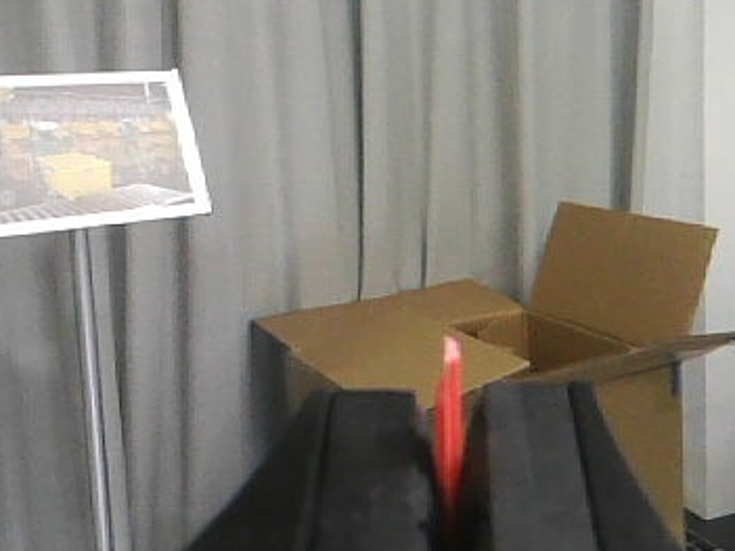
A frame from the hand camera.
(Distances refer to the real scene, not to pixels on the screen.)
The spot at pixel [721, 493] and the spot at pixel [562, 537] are 236 cm apart.
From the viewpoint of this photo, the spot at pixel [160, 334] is 188 cm away.
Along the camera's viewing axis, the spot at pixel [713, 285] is 216 cm out.
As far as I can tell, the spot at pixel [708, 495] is 226 cm from the camera.
